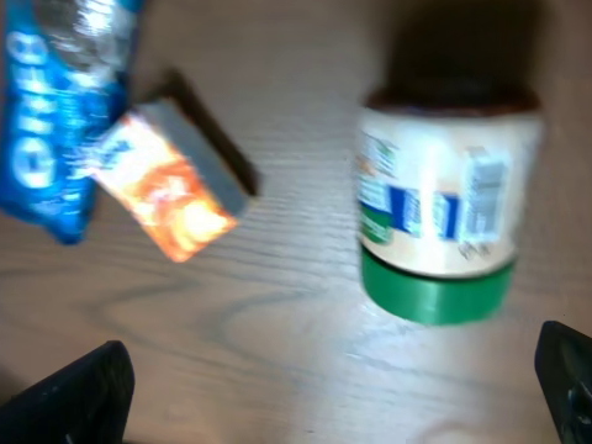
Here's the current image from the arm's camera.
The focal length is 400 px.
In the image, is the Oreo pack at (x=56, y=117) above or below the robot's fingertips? above
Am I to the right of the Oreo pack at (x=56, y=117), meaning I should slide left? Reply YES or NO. YES
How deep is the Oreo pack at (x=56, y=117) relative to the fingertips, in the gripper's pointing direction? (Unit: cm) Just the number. 13.8
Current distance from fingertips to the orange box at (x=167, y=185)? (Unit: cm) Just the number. 13.9
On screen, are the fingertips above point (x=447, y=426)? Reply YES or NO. YES
